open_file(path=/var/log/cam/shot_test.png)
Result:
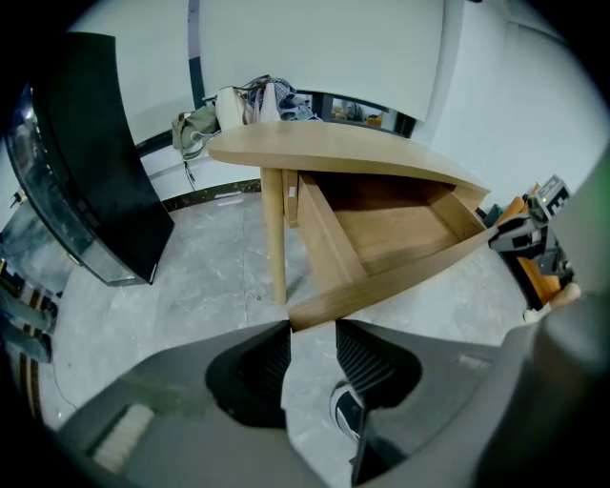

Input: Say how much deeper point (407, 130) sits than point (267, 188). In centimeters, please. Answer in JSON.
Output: {"estimate_cm": 74.6}
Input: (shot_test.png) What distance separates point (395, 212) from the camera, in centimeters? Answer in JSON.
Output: {"estimate_cm": 25.4}
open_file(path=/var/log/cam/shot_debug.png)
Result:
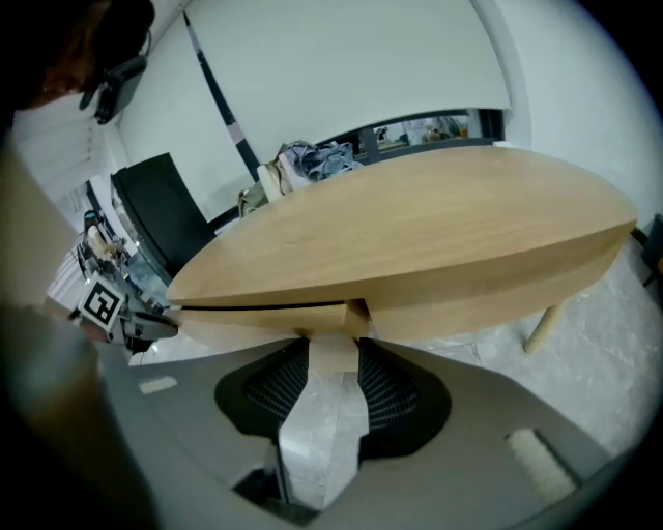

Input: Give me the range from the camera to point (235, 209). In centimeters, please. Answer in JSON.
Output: {"estimate_cm": 125.2}
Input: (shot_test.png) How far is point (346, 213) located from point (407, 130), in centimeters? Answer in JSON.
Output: {"estimate_cm": 155.0}
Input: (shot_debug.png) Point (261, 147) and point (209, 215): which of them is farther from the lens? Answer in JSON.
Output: {"estimate": "point (209, 215)"}
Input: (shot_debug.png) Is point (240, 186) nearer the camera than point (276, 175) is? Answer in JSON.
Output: {"estimate": false}
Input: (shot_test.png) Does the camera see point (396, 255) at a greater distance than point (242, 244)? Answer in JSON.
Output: {"estimate": false}
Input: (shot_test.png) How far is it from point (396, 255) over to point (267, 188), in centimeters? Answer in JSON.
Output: {"estimate_cm": 22.5}
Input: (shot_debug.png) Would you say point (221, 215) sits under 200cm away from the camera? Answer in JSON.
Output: {"estimate": true}
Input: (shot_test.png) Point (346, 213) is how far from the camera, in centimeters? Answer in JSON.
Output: {"estimate_cm": 24.2}
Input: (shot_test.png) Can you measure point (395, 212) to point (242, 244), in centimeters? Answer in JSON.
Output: {"estimate_cm": 59.1}
